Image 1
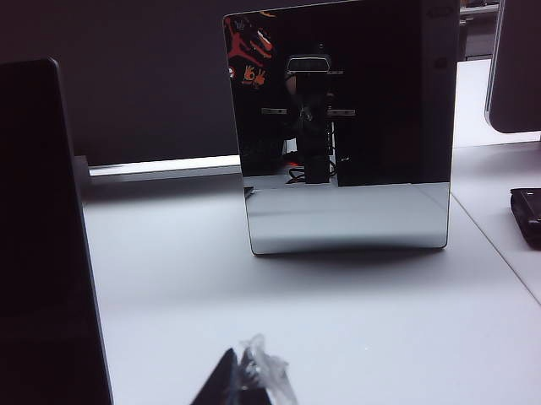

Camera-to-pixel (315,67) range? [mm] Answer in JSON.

{"estimate_mm": 332}

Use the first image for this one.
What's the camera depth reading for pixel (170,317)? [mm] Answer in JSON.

{"estimate_mm": 340}

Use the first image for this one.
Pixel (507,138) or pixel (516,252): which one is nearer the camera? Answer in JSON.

{"estimate": "pixel (516,252)"}

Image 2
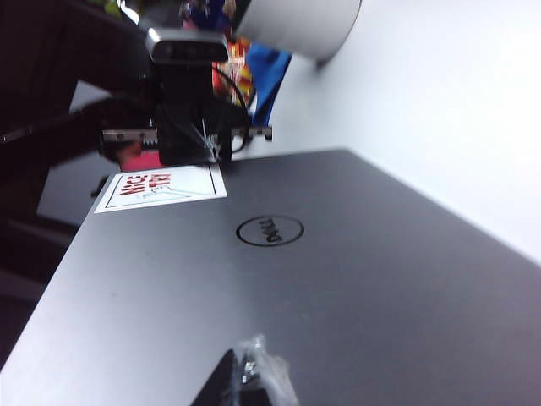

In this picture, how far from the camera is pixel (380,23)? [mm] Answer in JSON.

{"estimate_mm": 389}

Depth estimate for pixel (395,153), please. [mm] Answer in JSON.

{"estimate_mm": 323}

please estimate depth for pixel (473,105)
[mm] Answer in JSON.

{"estimate_mm": 262}

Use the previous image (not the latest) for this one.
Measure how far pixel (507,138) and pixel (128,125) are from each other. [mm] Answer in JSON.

{"estimate_mm": 612}

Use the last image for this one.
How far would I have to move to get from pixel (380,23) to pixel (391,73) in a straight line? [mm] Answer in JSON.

{"estimate_mm": 70}

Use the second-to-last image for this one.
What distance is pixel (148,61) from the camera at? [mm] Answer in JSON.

{"estimate_mm": 572}

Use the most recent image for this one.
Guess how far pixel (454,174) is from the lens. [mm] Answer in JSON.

{"estimate_mm": 262}

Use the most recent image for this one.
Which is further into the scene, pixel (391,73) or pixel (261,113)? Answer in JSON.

{"estimate": "pixel (261,113)"}

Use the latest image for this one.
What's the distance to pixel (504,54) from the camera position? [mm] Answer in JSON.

{"estimate_mm": 248}

